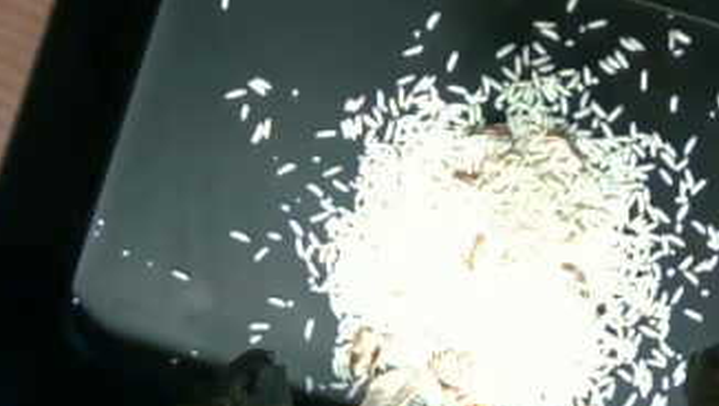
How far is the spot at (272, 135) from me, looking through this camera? 24.4 cm
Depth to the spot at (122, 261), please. 25.6 cm
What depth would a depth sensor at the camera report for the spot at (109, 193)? 25.5 cm
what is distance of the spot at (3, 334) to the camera 23.7 cm
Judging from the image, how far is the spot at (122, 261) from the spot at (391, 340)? 9.3 cm
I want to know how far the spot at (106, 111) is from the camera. 24.6 cm
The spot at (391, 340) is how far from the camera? 24.1 cm
